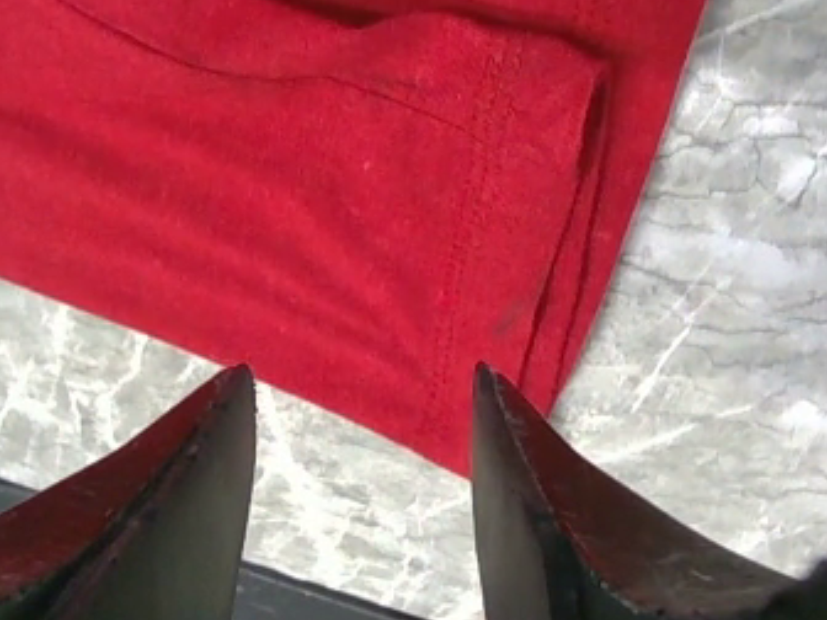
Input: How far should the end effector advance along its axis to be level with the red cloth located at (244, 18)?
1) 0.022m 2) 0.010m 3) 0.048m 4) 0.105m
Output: 4
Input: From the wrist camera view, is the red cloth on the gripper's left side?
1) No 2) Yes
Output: 2
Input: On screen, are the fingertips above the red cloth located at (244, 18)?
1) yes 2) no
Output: 2
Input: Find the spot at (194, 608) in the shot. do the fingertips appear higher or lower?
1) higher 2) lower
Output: 1
